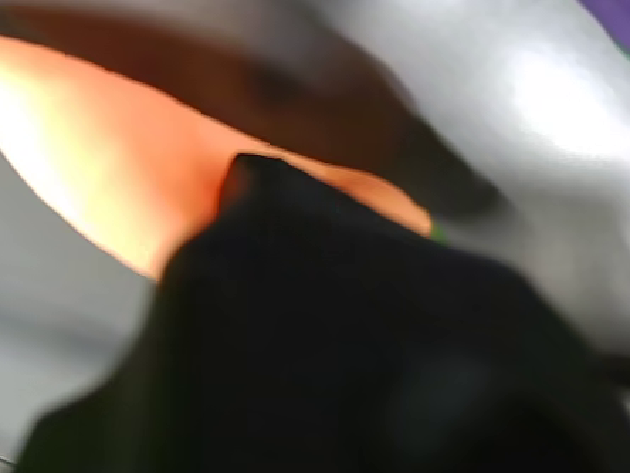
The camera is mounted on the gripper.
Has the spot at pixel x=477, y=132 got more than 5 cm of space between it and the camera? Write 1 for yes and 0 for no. 1
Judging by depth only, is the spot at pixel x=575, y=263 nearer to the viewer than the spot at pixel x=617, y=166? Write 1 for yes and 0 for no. 0
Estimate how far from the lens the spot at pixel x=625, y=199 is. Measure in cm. 13.0
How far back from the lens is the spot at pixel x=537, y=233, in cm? 14.0
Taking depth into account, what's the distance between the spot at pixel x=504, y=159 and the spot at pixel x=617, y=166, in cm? 2.8
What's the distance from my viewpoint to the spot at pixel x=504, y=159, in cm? 12.3
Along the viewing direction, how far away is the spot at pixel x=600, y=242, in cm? 14.2
